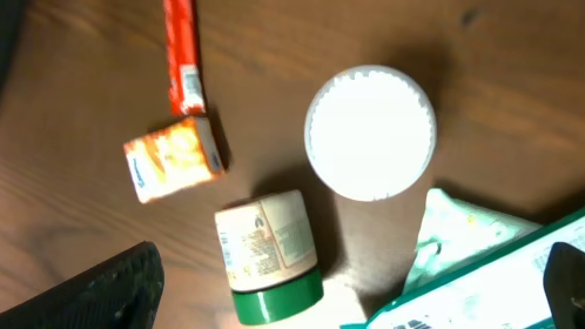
length of the small orange box:
7.5 centimeters
width of the small orange box:
5.2 centimeters
depth to the green lid:
25.6 centimeters
